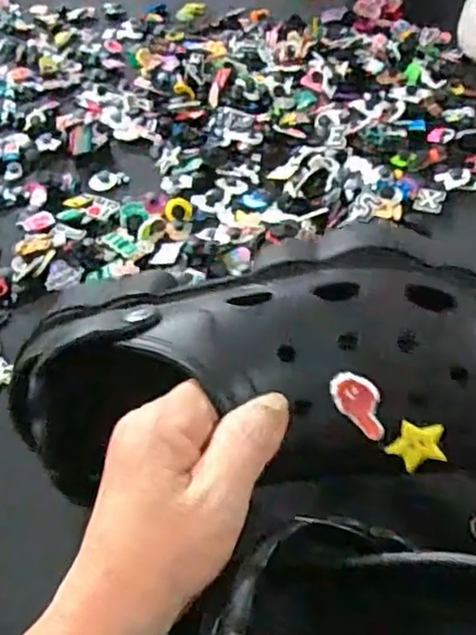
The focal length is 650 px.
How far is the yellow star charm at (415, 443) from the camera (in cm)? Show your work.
Edge pixels: (383, 450), (441, 450)
Actual span ≈ 2.6 cm
Apparent span = 441 − 383 = 58 px
Depth = focal length × actual span ÷ apparent span = 650 × 2.6 ÷ 58 = 29.1 cm
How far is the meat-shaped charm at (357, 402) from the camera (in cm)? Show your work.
Edge pixels: (329, 381), (384, 433)
Actual span ≈ 3.3 cm
Apparent span = √((384 − 329)² + (433 − 381)²) = 76 px
Depth = focal length × actual span ÷ apparent span = 650 × 3.3 ÷ 76 = 28.2 cm
